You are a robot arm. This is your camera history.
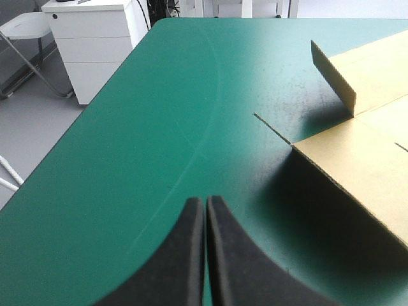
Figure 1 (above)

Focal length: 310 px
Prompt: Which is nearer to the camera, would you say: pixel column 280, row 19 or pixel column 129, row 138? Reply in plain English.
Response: Pixel column 129, row 138 is the nearer one.

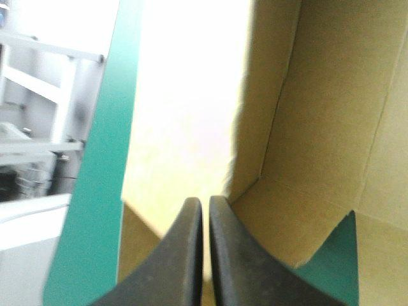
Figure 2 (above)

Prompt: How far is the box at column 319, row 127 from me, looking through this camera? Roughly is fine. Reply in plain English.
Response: It's about 31 cm away.

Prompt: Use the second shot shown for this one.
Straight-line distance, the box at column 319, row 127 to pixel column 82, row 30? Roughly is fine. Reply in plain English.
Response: Somewhere around 207 cm.

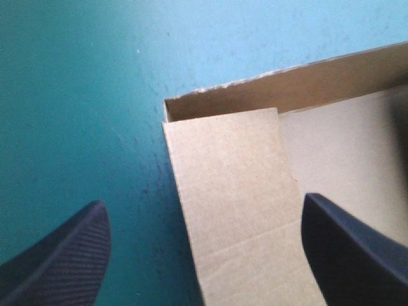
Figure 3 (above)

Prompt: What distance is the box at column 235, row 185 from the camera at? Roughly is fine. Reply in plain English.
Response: Somewhere near 22 cm.

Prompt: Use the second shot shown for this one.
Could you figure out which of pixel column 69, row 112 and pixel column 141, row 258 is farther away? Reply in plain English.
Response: That would be pixel column 69, row 112.

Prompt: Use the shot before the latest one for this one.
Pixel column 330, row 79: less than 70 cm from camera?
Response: yes

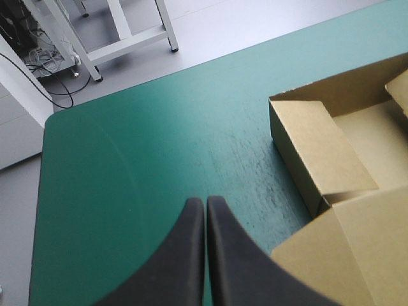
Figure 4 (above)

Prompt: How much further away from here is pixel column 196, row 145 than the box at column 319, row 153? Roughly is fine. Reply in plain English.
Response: Pixel column 196, row 145 is farther by 17 cm.

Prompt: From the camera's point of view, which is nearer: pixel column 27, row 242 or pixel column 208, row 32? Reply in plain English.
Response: Pixel column 27, row 242.

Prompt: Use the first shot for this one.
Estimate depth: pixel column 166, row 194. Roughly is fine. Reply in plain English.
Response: Maybe 35 cm.

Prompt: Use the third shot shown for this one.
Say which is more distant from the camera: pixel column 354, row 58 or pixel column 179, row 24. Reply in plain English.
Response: Pixel column 179, row 24 is farther.

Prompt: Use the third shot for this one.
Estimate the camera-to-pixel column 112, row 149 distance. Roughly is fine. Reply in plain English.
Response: It's about 32 cm away.

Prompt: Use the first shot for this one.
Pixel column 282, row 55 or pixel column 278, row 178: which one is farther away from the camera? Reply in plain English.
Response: Pixel column 282, row 55 is further.

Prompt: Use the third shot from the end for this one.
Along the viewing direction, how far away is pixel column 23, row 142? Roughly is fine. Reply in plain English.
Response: Estimated at 178 cm.

